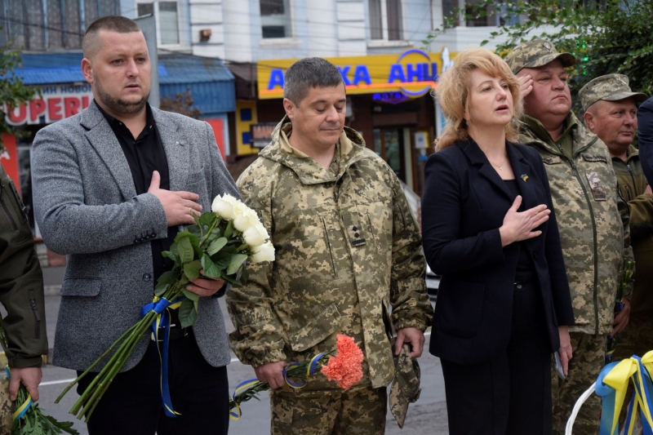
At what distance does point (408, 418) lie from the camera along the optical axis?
5922 millimetres

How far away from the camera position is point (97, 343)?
9.82 ft

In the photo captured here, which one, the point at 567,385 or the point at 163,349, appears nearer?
the point at 163,349

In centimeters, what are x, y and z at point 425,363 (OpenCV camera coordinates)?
(93, 138, 766)

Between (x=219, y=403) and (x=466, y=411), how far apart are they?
1007mm

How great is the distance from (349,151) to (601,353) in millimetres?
1575

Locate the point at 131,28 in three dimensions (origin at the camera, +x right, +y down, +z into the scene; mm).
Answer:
(-760, -736, 3172)

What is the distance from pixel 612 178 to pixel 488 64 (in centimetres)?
98

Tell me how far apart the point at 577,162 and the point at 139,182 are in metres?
2.10

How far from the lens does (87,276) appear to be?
302 cm

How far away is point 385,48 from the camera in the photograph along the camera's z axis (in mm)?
21984

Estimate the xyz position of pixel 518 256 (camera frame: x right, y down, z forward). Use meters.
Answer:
(0.79, 0.16, 3.35)

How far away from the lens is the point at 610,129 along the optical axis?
15.3 feet

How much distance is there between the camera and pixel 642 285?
440 centimetres

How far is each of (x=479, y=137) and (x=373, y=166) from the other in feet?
1.60

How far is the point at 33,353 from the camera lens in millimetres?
2990

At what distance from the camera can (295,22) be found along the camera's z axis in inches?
840

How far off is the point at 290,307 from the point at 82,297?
0.90 metres

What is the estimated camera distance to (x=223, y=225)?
297cm

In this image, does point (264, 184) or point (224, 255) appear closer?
point (224, 255)
